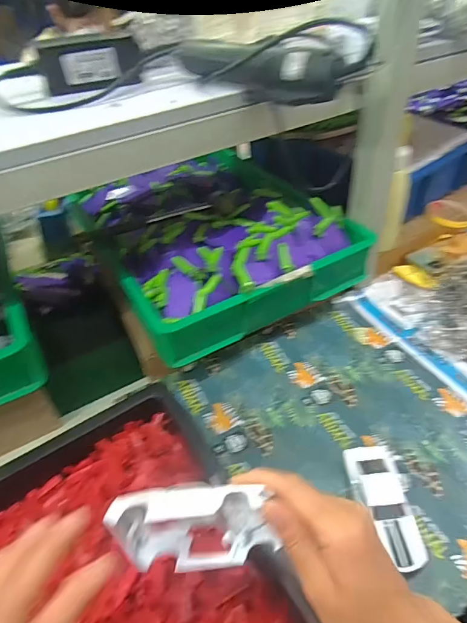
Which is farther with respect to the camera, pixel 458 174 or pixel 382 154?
pixel 458 174

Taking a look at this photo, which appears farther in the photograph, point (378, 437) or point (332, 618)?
point (378, 437)

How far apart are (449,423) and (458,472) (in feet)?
0.222

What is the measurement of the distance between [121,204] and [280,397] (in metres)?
0.513

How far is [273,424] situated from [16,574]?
1.231 ft

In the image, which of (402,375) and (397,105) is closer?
(397,105)

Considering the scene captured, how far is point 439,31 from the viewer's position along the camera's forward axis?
0.581 m

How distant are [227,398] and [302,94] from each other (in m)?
0.394

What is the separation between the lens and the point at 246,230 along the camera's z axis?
607mm

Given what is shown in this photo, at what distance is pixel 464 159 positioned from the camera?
0.820 metres

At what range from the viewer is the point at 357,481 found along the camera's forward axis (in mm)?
478

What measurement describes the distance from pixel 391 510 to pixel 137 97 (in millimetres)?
528

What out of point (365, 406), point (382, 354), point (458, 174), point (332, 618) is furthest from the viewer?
point (458, 174)

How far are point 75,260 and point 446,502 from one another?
0.746 metres

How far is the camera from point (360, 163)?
0.603 metres

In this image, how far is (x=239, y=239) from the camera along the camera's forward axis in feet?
1.954

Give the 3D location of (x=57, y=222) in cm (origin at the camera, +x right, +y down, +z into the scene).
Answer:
(-36.7, -18.5, 86.5)

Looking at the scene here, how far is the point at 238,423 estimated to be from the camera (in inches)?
22.37

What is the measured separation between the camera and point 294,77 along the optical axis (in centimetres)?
40.7

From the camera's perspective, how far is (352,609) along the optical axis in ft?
0.779

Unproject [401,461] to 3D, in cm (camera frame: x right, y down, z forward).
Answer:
(21.1, 18.7, 51.9)

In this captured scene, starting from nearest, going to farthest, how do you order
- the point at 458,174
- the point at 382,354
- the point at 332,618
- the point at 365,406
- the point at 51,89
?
the point at 332,618
the point at 51,89
the point at 365,406
the point at 382,354
the point at 458,174

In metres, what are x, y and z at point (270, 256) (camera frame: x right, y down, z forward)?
(0.051, -0.077, 0.576)
